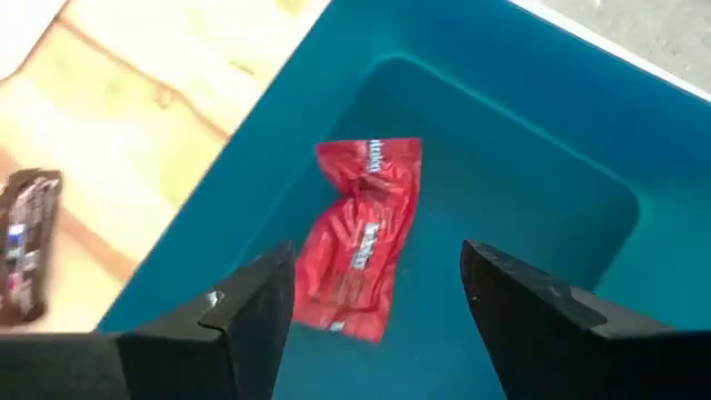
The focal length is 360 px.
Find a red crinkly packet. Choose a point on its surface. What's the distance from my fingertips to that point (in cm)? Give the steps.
Where the fingertips would meet: pixel (389, 259), depth ≈ 10.9 cm
Red crinkly packet: pixel (353, 245), depth ≈ 18.7 cm
Ahead = object depth − fingertip depth = 18.7 − 10.9 = 7.8 cm
Right of the fingertips ≈ -1.1 cm
Down from the fingertips ≈ 0.6 cm
Total distance = √(ahead² + right² + down²) = √(7.8² + (-1.1)² + 0.6²) = 7.9 cm
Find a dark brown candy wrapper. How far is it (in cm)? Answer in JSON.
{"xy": [33, 188], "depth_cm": 21.5}
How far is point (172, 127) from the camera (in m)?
0.228
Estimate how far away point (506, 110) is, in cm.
20.1
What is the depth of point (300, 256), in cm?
19.7
